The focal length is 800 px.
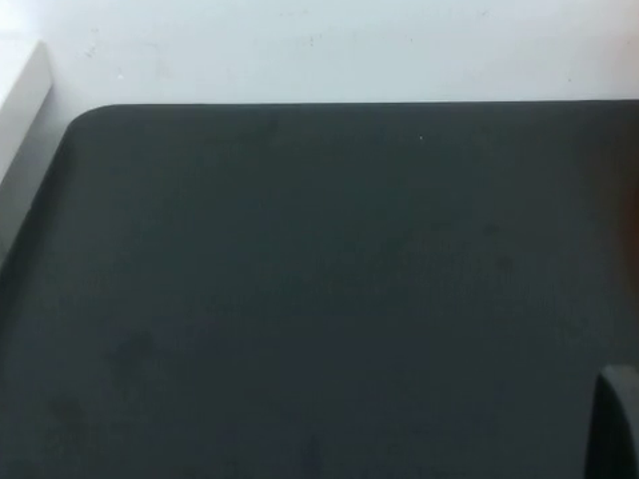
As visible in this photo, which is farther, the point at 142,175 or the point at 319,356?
the point at 142,175

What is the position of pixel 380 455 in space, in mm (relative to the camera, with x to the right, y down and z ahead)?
(26, 91, 341)

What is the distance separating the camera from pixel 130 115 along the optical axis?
55.5 centimetres

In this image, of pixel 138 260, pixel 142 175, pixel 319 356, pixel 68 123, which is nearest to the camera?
pixel 319 356

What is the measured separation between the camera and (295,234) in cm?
45.3

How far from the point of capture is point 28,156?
0.592 meters

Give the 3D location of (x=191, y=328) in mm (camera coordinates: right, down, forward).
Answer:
(-63, 44, 398)

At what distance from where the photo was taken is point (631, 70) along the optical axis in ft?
1.812

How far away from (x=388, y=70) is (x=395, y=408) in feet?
0.905

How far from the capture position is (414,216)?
0.464 m

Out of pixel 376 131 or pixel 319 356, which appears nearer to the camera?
pixel 319 356

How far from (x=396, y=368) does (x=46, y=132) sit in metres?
0.344

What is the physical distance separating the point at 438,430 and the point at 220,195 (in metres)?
0.205

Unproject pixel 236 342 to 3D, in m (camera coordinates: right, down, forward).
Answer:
(-0.040, 0.050, 0.391)

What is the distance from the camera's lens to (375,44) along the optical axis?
544 mm

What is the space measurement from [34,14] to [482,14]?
29.7 cm

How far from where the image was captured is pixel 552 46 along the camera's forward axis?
0.542 metres

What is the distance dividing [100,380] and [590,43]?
15.07 inches

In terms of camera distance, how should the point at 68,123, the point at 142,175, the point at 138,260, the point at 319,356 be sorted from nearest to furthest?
the point at 319,356 → the point at 138,260 → the point at 142,175 → the point at 68,123

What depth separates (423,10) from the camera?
20.80 inches

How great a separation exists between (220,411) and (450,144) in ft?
0.814

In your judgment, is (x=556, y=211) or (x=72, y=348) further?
(x=556, y=211)

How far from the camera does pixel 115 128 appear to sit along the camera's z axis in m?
0.542
